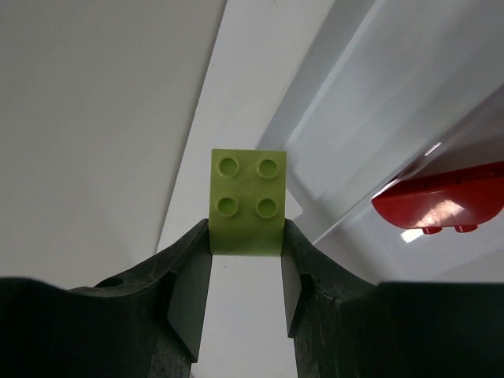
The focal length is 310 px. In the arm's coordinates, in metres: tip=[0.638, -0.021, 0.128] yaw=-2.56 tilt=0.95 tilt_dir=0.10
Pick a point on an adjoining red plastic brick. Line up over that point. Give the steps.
Adjoining red plastic brick: at (462, 198)
Going straight down, the gripper lands at: (365, 172)
Offset right in the image: about 0.065 m
Offset up in the image: about 0.019 m, ignoring height (the point only appears below the landing spot because of the viewpoint)
Image right, in the arm's axes = (cos(yaw), sin(yaw)) = (cos(-2.56), sin(-2.56)) = (-0.836, -0.549)
Image up, in the arm's axes = (-sin(yaw), cos(yaw)) = (0.549, -0.836)
Move = offset right * image right + offset up * image up = 0.065 * (-0.836, -0.549) + 0.019 * (0.549, -0.836) = (-0.044, -0.052) m
Goal = tip + move = (0.638, -0.021) + (-0.044, -0.052) = (0.594, -0.073) m
Length of the move = sqrt((-0.044)^2 + (-0.052)^2) = 0.068 m
Lined up before moving (within 0.02 m)? 0.068 >= 0.02, so no
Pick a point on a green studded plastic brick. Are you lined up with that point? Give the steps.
Green studded plastic brick: at (247, 181)
Going straight down, the gripper lands at: (365, 172)
Offset right in the image: about 0.007 m, ignoring height (the point only appears left of the landing spot because of the viewpoint)
Offset up in the image: about 0.028 m, ignoring height (the point only appears below the landing spot because of the viewpoint)
Image right, in the arm's axes = (cos(yaw), sin(yaw)) = (cos(-2.56), sin(-2.56)) = (-0.836, -0.549)
Image up, in the arm's axes = (-sin(yaw), cos(yaw)) = (0.549, -0.836)
Move = offset right * image right + offset up * image up = 0.007 * (-0.836, -0.549) + 0.028 * (0.549, -0.836) = (0.010, -0.027) m
Goal = tip + move = (0.638, -0.021) + (0.010, -0.027) = (0.648, -0.048) m
Length of the move = sqrt(0.010^2 + (-0.027)^2) = 0.029 m
Lined up (within 0.02 m)? 0.029 >= 0.02, so no
